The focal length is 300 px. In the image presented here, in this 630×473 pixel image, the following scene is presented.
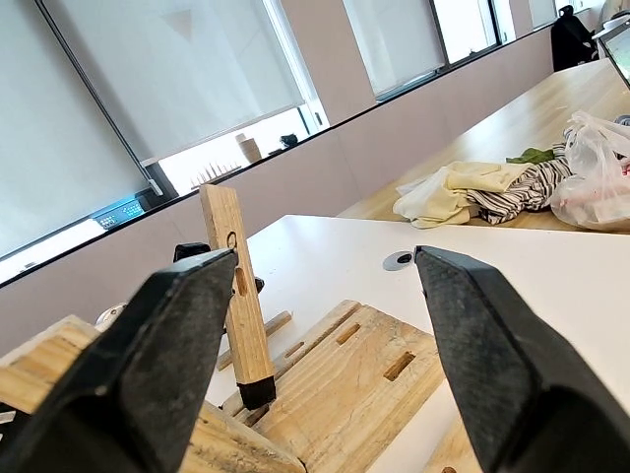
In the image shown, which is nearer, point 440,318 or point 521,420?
point 521,420

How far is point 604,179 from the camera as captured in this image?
40.2cm

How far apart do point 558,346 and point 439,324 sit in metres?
0.032

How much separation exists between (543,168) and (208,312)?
2.130ft

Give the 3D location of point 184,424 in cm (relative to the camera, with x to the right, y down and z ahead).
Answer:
(-3.2, 4.1, 7.0)

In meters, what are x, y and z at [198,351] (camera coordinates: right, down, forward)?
(-0.030, 0.026, 0.075)

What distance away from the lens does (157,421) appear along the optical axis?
0.062m

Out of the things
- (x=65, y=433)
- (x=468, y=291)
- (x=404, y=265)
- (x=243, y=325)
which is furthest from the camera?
(x=404, y=265)

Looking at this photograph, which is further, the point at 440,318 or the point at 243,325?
the point at 243,325

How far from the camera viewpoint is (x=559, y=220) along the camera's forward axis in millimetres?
466

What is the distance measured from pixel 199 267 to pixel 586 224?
1.725ft

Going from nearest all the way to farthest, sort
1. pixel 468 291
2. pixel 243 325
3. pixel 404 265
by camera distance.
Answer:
pixel 468 291 → pixel 243 325 → pixel 404 265

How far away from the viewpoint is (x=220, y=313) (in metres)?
0.088

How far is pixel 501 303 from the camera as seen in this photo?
0.063 metres

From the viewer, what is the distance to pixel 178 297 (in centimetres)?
6.7

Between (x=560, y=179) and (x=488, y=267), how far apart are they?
1.931ft

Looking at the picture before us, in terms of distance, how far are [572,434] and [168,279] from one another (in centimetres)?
8.3

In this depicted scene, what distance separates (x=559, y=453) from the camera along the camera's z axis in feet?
0.166

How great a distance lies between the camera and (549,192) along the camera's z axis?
20.02 inches

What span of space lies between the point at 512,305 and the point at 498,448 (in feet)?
0.099

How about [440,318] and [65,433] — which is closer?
[65,433]

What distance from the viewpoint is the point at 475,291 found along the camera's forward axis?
66 mm

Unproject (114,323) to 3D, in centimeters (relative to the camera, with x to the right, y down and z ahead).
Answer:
(-4.2, 1.5, 6.1)
